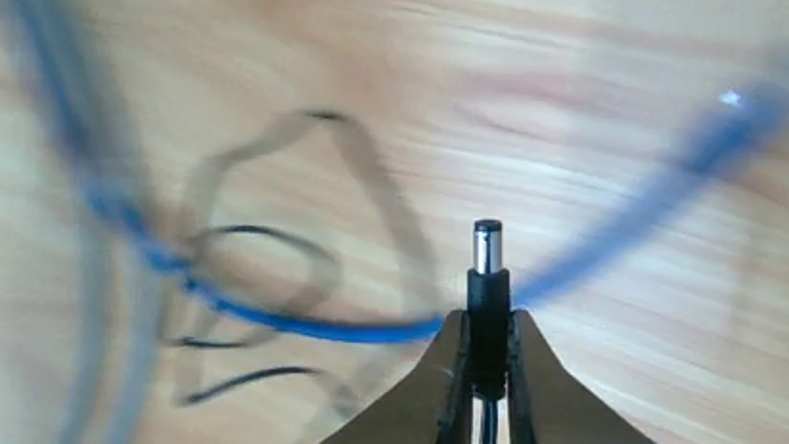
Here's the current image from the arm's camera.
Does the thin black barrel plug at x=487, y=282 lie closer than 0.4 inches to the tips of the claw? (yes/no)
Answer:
no
